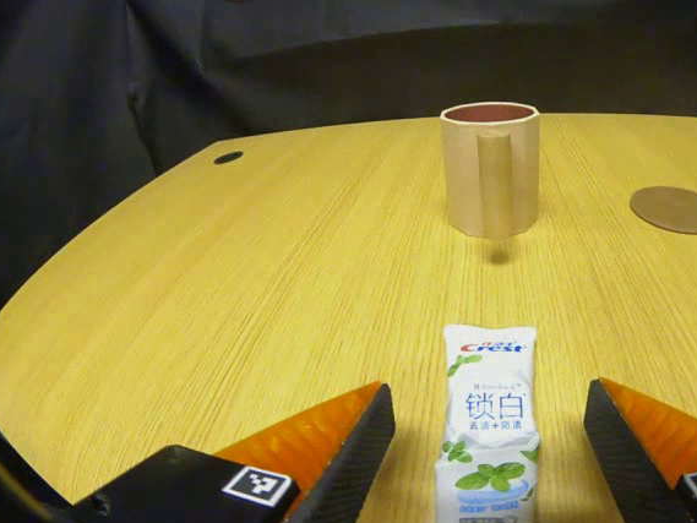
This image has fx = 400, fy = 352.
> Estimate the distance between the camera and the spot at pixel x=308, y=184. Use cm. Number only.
46.1
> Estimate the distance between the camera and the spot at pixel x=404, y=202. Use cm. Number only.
36.4
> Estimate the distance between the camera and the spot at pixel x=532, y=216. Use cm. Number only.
27.5
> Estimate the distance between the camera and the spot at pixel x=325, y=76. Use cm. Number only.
62.1
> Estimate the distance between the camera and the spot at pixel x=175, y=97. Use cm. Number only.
74.3
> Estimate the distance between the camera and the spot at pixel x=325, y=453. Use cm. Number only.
10.9
